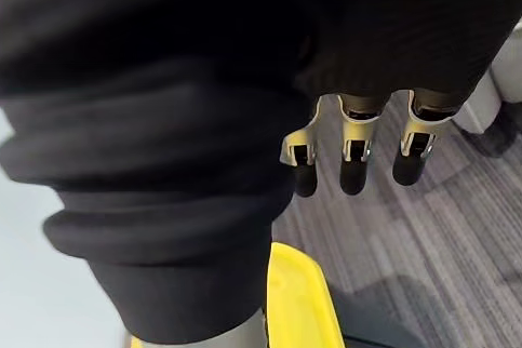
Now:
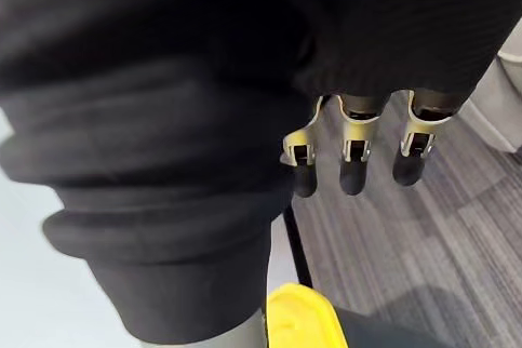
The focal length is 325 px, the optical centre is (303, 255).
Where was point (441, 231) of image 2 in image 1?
[407, 215]
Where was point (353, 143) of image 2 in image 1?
on the gripper
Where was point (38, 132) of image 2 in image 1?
on the gripper
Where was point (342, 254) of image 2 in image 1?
[310, 237]
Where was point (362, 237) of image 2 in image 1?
[331, 220]
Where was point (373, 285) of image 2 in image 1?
[340, 267]
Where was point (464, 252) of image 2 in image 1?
[428, 234]
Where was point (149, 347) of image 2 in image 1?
on the gripper
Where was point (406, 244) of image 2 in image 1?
[374, 227]
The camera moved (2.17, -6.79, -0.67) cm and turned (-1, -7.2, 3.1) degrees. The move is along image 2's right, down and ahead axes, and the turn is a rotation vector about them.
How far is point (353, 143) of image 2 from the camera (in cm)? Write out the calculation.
Same point in image 1: it moves with the camera, so can't triangulate
Estimated depth ≈ 16.3 cm
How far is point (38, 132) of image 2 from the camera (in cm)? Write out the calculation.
Same point in image 1: it moves with the camera, so can't triangulate
Estimated depth ≈ 4.5 cm
